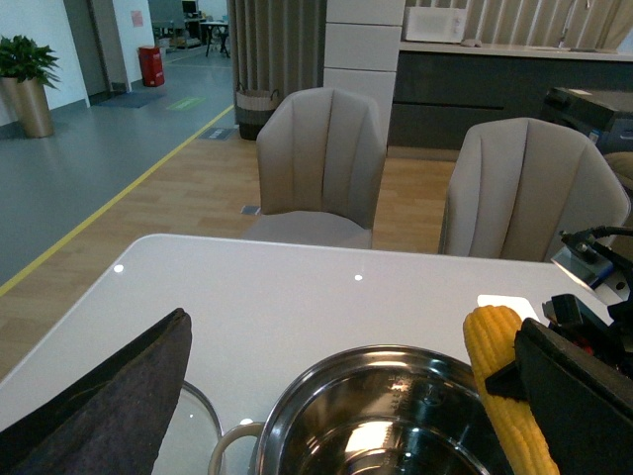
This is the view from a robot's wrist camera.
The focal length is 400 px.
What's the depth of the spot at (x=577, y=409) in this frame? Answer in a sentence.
The estimated depth of the spot at (x=577, y=409) from the camera is 0.08 metres.
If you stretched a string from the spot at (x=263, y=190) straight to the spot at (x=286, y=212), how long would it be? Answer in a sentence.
Measured point to point, the spot at (x=263, y=190) and the spot at (x=286, y=212) are 0.14 metres apart.
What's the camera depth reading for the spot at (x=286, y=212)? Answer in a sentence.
Measured from the camera, the spot at (x=286, y=212) is 1.62 metres away.
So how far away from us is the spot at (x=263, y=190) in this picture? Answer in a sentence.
In this image, the depth of the spot at (x=263, y=190) is roughly 1.54 metres.
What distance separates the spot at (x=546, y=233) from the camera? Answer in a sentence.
The spot at (x=546, y=233) has a depth from the camera of 1.17 metres.
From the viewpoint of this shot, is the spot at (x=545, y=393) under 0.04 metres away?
Nope
